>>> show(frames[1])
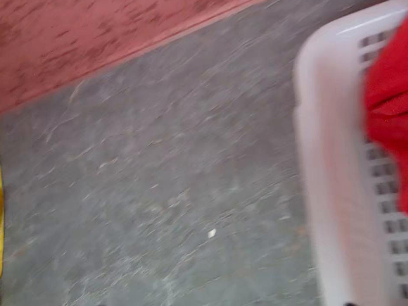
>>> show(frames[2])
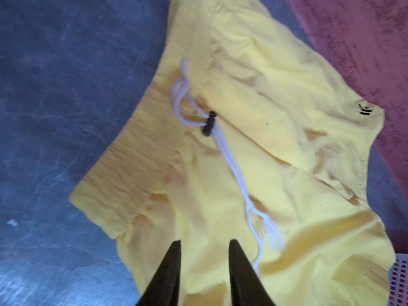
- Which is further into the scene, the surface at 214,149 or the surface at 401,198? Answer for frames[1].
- I'd go with the surface at 214,149.
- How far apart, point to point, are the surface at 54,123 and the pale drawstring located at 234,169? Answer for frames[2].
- Just about 17.2 cm.
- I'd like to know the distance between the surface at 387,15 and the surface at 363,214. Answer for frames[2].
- 33.1 cm or so.
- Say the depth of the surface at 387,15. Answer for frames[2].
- I'd estimate 29.9 cm.
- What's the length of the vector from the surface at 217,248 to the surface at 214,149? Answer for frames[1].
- It's about 10.8 cm.
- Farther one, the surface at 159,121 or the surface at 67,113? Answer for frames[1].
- I'd go with the surface at 67,113.
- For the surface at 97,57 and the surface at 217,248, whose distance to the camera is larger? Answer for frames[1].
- The surface at 97,57 is farther.
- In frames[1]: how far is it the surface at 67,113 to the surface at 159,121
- Around 18.7 cm.
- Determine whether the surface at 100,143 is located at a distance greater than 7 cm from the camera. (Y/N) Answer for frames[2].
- Y
